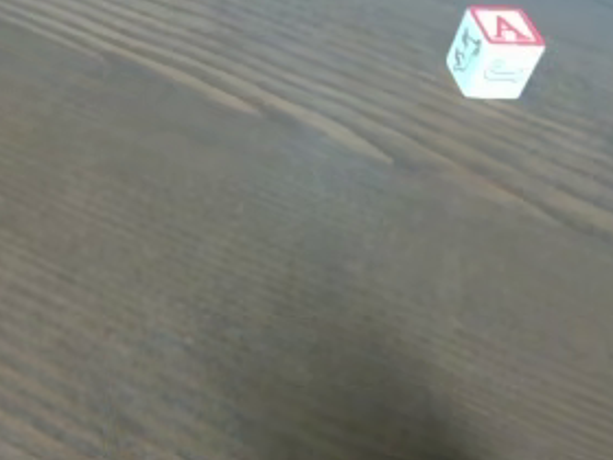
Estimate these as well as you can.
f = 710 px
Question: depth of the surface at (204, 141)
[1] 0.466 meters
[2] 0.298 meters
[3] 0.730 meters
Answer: 2

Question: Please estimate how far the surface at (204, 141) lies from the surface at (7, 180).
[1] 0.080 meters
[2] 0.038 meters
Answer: 1

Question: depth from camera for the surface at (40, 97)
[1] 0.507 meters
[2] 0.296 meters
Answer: 2

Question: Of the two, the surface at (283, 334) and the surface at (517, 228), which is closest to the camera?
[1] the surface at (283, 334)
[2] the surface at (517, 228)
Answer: 1

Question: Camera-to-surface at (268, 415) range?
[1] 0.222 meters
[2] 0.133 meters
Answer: 1

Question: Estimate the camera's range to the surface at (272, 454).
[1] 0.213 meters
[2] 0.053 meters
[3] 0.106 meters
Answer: 1

